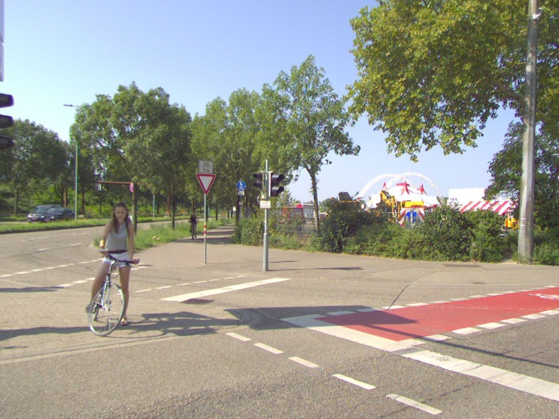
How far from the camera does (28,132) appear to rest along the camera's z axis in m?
56.7

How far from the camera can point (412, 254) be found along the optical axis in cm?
1835

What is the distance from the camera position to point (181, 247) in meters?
22.2

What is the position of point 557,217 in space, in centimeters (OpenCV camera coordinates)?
(1182, 35, 1992)

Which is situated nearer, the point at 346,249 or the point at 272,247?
the point at 346,249

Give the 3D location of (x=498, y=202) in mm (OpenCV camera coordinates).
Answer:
(9953, -300, 21267)

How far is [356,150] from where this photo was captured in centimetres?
2068

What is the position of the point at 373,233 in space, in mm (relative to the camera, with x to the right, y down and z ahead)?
(3967, 993, 19727)

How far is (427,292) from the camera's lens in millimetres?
10687

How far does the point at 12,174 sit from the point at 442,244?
5795 centimetres

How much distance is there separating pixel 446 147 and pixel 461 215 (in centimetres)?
292

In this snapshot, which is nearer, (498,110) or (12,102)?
(12,102)

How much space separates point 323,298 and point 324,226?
11.6 meters

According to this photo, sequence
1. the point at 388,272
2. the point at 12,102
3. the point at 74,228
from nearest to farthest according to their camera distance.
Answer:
1. the point at 12,102
2. the point at 388,272
3. the point at 74,228

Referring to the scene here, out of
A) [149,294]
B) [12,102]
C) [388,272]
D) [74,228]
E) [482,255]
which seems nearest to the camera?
[12,102]

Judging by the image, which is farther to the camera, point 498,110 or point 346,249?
point 498,110

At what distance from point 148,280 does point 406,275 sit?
24.4 feet

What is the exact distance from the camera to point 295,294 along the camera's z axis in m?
9.71

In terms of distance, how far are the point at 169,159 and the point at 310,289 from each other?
18051 mm

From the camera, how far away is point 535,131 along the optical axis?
20.1m

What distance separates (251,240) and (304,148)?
7.43 metres

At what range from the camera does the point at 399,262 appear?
1674 centimetres

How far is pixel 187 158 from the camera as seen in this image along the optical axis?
26.7 m
